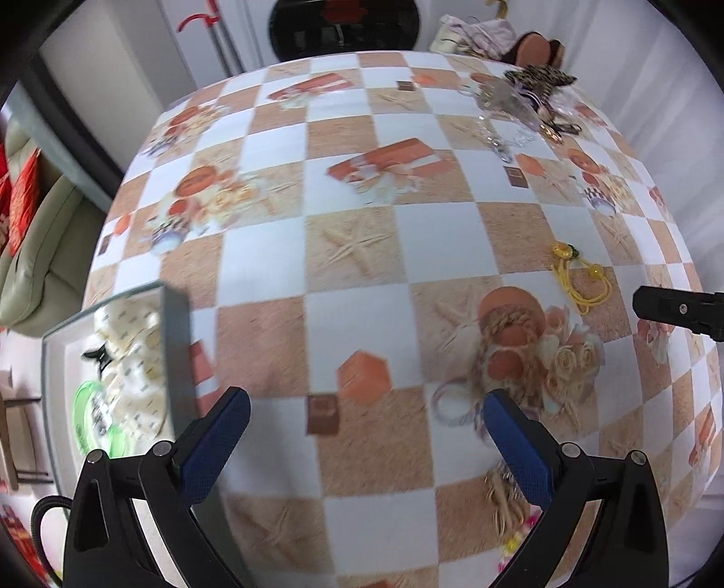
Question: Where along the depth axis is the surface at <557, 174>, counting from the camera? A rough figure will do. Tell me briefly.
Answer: Somewhere near 21 centimeters.

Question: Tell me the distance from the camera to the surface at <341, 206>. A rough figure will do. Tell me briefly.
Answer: 20 centimeters from the camera.

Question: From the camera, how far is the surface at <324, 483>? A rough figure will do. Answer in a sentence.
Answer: That's 14 centimeters.

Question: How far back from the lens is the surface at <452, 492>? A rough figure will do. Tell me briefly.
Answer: Around 13 centimeters.

